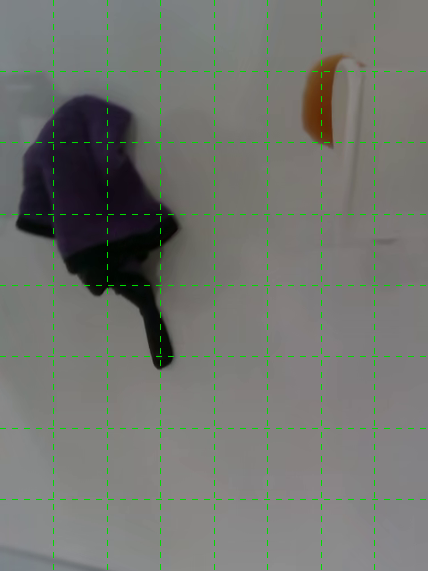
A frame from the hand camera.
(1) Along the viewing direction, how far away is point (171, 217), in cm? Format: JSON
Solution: {"answer_cm": 31.3}
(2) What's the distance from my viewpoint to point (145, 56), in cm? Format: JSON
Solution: {"answer_cm": 28.6}
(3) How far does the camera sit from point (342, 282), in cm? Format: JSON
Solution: {"answer_cm": 28.2}
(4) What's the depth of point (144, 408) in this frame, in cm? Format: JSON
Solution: {"answer_cm": 39.6}
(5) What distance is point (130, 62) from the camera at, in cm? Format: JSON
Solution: {"answer_cm": 29.2}
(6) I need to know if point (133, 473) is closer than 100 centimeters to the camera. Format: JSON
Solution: {"answer": true}
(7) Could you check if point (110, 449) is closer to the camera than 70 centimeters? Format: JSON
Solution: {"answer": true}
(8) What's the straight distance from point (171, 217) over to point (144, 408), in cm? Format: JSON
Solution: {"answer_cm": 15.4}
